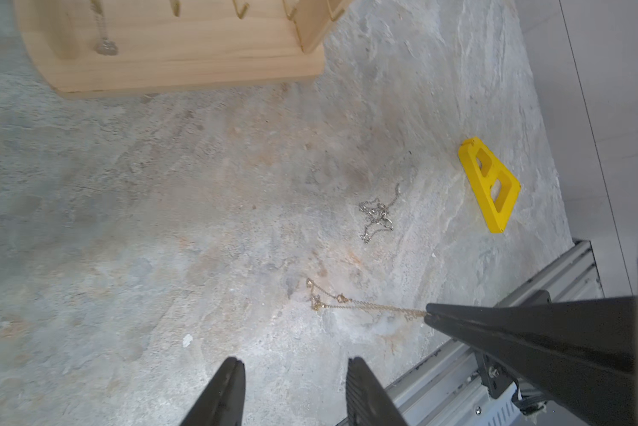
- How far left or right should I steer the arm to line up with the yellow block? (Unit: mm) Number only. Positive means right.
= 278
- which way to nudge the arm for the jewelry display stand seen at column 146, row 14, left or right
= left
- What's the along-axis gap between the gripper tips and the yellow block? (Unit: mm) Number only.
= 331
- Vertical offset of the jewelry display stand w.r.t. gripper axis, end-effector frame. (Unit: mm) Number only. Count down as positive.
= -111
- Still short of the jewelry display stand after the jaws advance 100 mm straight ahead?
= Yes
